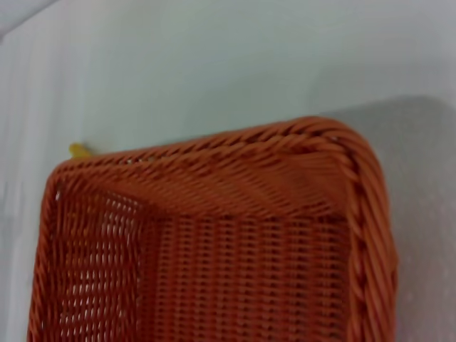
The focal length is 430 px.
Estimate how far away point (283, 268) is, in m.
0.298
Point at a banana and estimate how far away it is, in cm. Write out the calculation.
Pixel: (78, 149)
Edge pixels: (69, 150), (89, 150)
Apparent size = 89 - 69 = 20 px
Actual size ≈ 2.2 cm
Depth = focal length × actual size / apparent size = 430 × 2.2 / 20 = 47.3 cm
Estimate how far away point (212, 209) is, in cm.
32.9
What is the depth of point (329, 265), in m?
0.280
